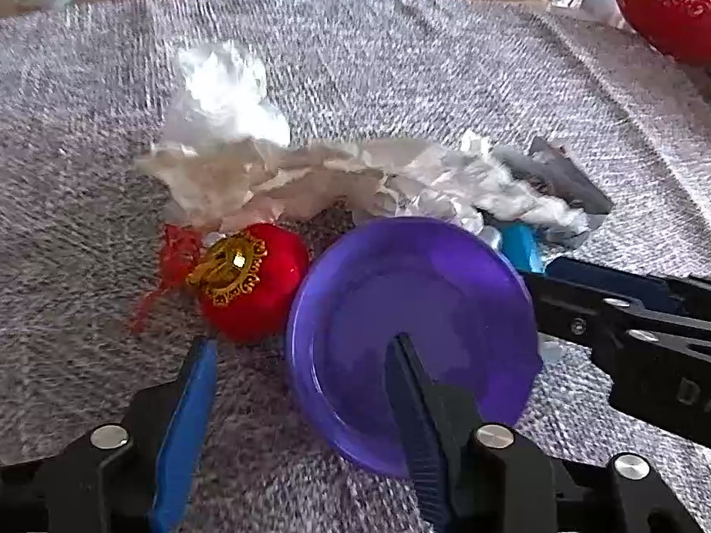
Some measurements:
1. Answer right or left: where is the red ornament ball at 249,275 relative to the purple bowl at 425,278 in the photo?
left
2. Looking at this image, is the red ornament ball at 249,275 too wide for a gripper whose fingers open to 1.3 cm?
yes
